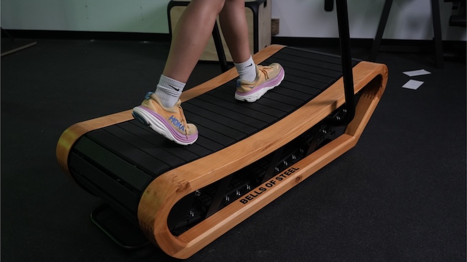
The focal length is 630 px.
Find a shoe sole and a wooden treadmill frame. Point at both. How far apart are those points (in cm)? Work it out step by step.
Shoe sole: pixel (161, 126), depth ≈ 225.4 cm
Wooden treadmill frame: pixel (241, 157), depth ≈ 234.4 cm
Offset across the image ≈ 30.9 cm
Depth offset = 234.4 - 225.4 = 9.0 cm
Total distance = √(offset across the image² + depth offset²) = √(30.9² + 9.0²) = 32.2 cm
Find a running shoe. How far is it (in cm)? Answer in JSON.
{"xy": [166, 120], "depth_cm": 227.6}
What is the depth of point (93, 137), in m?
2.474
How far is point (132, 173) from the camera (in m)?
2.259
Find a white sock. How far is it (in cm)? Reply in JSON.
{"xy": [169, 91], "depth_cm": 230.1}
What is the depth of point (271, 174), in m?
2.689
